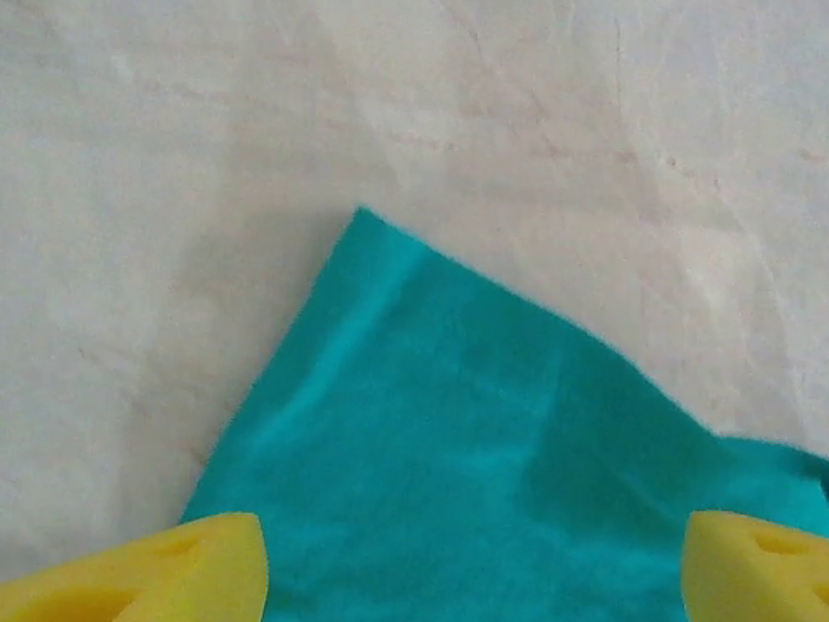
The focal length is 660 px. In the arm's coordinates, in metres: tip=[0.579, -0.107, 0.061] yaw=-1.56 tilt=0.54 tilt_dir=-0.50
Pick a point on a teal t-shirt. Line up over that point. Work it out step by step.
Teal t-shirt: at (471, 484)
Going straight down, the gripper lands at: (427, 492)
Offset right in the picture: about 0.008 m
Offset up in the picture: about 0.001 m
Picture right, in the arm's axes = (cos(yaw), sin(yaw)) = (cos(-1.56), sin(-1.56)) = (0.011, -1.000)
Picture up, in the arm's axes = (-sin(yaw), cos(yaw)) = (1.000, 0.011)
Move = offset right * picture right + offset up * picture up = 0.008 * (0.011, -1.000) + 0.001 * (1.000, 0.011) = (0.001, -0.008) m
New position = tip + move = (0.579, -0.107) + (0.001, -0.008) = (0.580, -0.115) m
Distance to move = sqrt(0.001^2 + (-0.008)^2) = 0.008 m
Lined up to begin with (within 0.02 m)? 0.008 < 0.02, so yes
